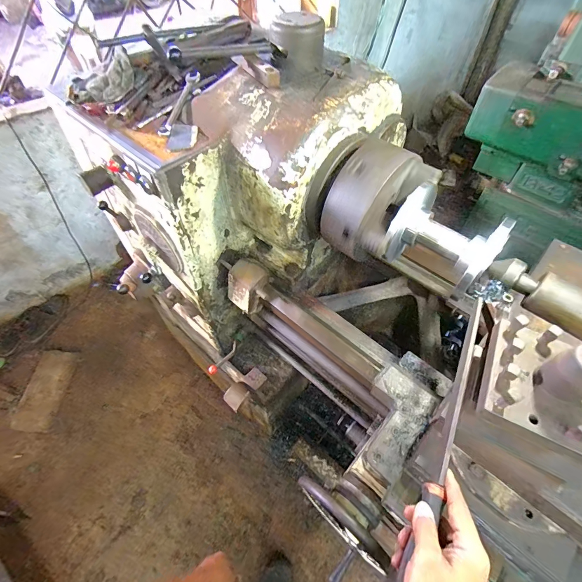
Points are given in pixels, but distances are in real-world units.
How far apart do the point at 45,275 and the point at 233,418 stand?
1309 millimetres

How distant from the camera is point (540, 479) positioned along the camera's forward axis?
43.3 centimetres

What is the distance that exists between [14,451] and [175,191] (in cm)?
164.3

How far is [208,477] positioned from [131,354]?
733 millimetres

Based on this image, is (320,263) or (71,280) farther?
(71,280)

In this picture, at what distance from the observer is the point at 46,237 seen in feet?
5.44

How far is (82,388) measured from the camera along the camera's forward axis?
164.3 centimetres

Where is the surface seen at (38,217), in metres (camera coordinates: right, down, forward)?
(-1.209, -0.350, 1.566)

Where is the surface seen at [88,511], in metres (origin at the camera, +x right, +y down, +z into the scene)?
(-0.819, 0.894, 1.324)

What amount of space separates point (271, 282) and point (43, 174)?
1272 mm

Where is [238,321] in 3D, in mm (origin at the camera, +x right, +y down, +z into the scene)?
(-168, 99, 1056)

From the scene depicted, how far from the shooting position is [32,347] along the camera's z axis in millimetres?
1752

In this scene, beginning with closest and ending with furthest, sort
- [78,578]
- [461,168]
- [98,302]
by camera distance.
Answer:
[78,578]
[98,302]
[461,168]

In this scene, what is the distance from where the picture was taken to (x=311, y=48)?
63.3 centimetres

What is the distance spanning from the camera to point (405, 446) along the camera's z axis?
569 mm

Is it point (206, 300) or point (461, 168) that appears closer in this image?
point (206, 300)

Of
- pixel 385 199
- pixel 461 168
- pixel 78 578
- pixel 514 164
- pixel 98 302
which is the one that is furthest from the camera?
pixel 461 168

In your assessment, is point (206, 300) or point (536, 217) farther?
point (536, 217)

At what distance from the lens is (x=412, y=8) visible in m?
2.01

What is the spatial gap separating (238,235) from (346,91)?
394mm

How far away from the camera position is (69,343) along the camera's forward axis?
5.822 feet

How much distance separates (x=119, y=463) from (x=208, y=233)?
4.112 feet

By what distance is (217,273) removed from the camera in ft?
2.77
